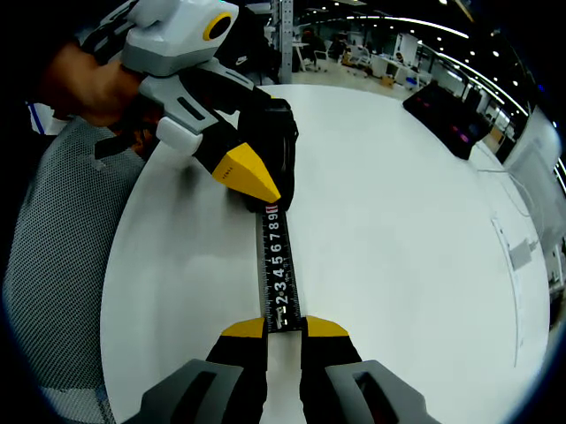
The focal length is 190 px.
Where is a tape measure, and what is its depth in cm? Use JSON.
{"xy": [281, 309], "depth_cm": 11.1}
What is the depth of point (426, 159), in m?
0.22
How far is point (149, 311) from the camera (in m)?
0.12
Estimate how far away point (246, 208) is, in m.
0.18
